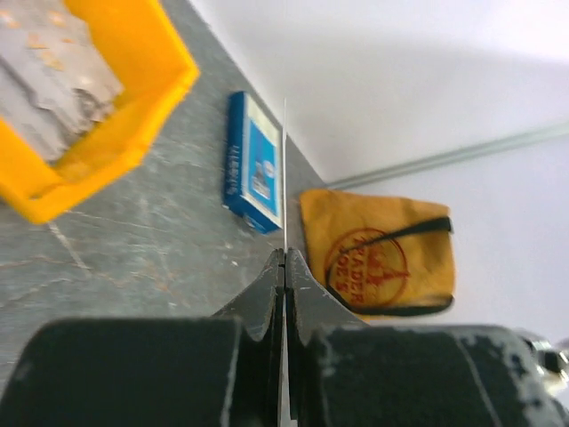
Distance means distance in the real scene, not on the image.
Find the distance between the spot at pixel (147, 116) and the spot at pixel (268, 269). A rough figure will do.
I get 18 cm.

Measure the spot at pixel (465, 222) to the spot at pixel (433, 44), straight line. A rough figure will do.
approx 45 cm

Compute the depth of the spot at pixel (268, 269) in camera coordinates. A rough figure will do.
About 12 cm from the camera.

